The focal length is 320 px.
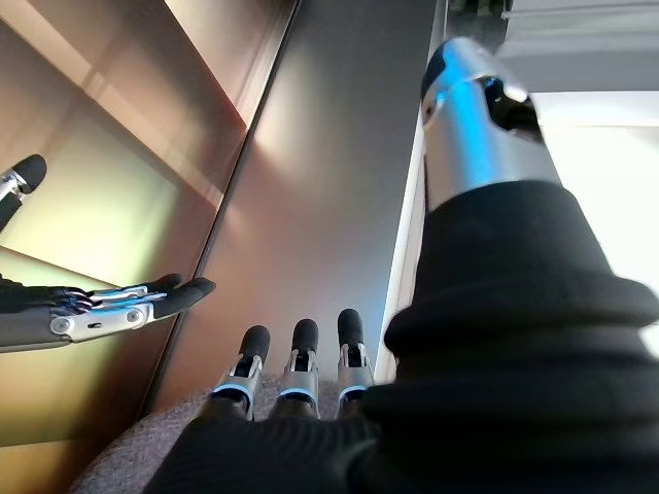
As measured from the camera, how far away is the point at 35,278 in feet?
2.542

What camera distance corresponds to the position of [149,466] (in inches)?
21.17

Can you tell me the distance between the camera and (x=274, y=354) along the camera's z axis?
107.3 cm

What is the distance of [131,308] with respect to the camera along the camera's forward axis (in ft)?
0.691

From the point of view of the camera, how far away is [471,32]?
2.621 metres

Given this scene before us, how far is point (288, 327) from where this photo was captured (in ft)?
3.596
